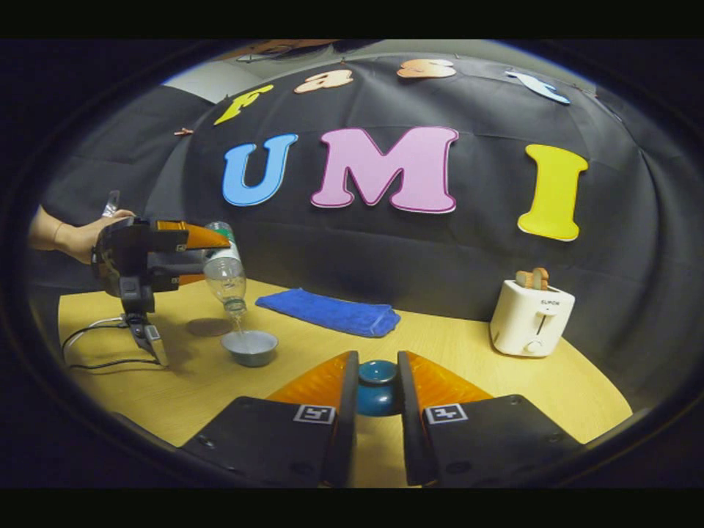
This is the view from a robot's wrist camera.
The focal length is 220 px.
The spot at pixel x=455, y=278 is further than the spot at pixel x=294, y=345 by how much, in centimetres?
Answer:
Approximately 14.7 cm.
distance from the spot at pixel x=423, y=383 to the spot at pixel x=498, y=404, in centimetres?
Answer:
Around 4.5 cm, point to point.
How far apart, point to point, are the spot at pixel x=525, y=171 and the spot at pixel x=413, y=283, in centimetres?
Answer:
Approximately 45.6 cm.
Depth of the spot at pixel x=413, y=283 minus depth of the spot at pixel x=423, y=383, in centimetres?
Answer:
45.8 cm farther.
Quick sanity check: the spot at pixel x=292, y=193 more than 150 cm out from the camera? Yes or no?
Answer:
no
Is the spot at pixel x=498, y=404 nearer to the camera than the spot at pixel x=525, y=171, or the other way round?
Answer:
Looks like the spot at pixel x=498, y=404.
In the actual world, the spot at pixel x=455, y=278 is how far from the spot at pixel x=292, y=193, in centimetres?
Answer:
approx 52.0 cm
